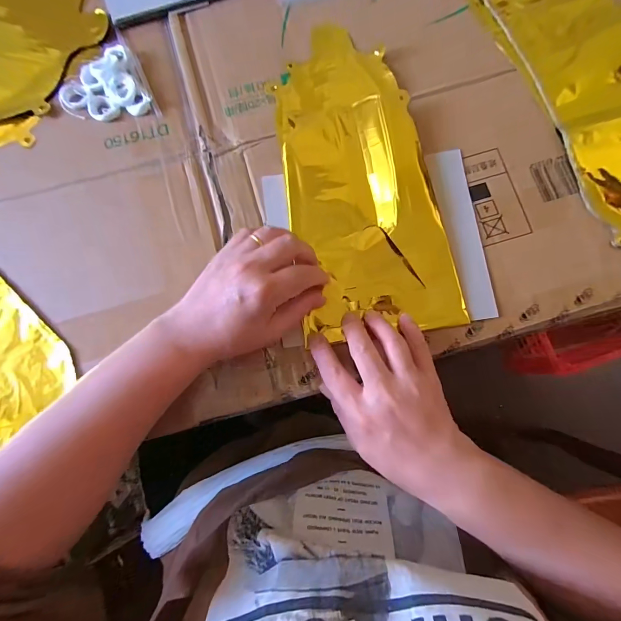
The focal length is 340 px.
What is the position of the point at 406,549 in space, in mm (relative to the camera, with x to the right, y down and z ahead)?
(82, 204, 293)

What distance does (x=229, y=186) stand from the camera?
331 mm

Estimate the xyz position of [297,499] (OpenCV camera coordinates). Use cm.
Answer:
(-1.3, 18.1, 32.7)

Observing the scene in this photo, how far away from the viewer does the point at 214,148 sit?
338 millimetres

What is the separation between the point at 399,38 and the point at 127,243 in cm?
34.8

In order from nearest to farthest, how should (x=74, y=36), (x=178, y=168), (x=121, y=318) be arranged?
(x=121, y=318)
(x=178, y=168)
(x=74, y=36)

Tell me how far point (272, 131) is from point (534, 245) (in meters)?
0.270

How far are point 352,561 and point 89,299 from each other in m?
0.293

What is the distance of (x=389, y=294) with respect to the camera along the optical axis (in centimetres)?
31.0

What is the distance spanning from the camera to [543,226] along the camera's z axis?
320 millimetres

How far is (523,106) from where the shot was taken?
0.340m

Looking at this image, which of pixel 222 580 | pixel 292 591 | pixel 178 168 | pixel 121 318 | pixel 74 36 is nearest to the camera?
pixel 292 591

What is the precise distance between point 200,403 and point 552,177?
1.271 ft

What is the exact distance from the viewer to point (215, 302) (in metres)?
0.251

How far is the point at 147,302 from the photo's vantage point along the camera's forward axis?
0.305 meters

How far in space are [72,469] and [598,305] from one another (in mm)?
439

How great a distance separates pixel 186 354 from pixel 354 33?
0.368 meters

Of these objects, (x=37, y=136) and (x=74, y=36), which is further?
(x=74, y=36)

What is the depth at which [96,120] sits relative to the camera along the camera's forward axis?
343 millimetres

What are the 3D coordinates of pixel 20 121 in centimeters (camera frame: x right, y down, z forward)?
(-29.6, -19.3, 35.0)

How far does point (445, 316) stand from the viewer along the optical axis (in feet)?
0.993

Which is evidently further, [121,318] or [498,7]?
[498,7]

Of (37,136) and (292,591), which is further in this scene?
(37,136)
